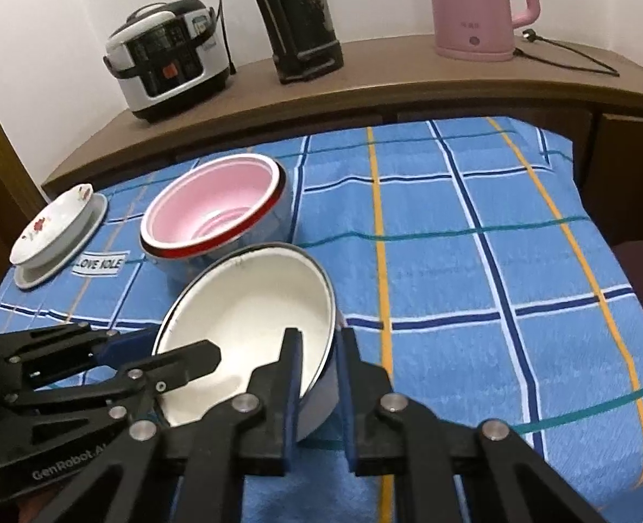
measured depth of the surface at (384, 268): 236 millimeters
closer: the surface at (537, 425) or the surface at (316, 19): The surface at (537, 425)
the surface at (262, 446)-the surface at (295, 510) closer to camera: The surface at (262, 446)
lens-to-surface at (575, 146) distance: 393 millimeters
